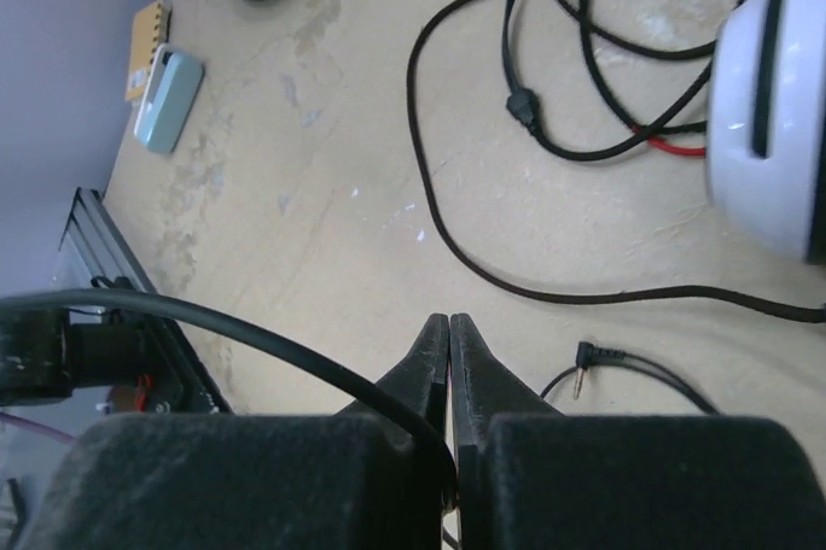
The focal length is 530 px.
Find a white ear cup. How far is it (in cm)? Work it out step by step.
Pixel: (760, 187)
Opposite edges: (709, 103), (823, 116)
Size in the image = √((823 - 709)² + (116 - 103)²) = 115 px
Actual size ≈ 3.3 cm
Depth = focal length · actual size / size in the image = 530 · 3.3 / 115 = 15.2 cm
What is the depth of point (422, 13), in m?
0.35
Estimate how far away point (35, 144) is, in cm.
63.1
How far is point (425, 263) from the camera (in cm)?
33.1
